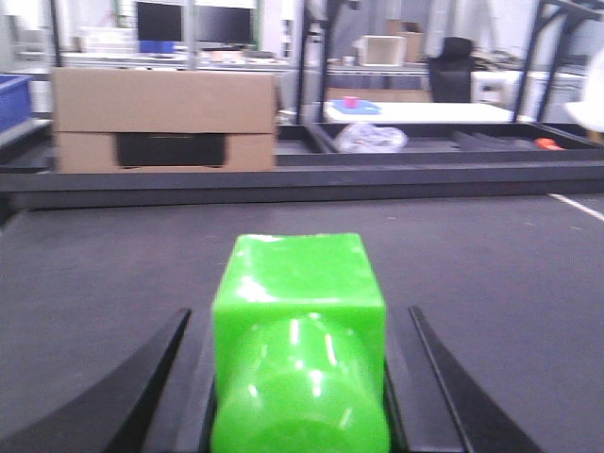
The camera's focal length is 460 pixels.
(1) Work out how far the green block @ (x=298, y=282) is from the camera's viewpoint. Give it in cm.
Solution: The green block @ (x=298, y=282) sits about 10.0 centimetres away.
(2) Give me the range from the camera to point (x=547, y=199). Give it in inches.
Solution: It's about 45.5 inches away.
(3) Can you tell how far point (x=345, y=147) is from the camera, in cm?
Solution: Maybe 177.5 centimetres.
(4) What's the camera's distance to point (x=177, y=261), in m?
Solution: Roughly 0.808 metres.
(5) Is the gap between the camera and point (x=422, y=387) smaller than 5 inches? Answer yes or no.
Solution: Yes.
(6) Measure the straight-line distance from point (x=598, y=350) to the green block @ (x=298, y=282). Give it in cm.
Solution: Straight line: 69.6 centimetres.
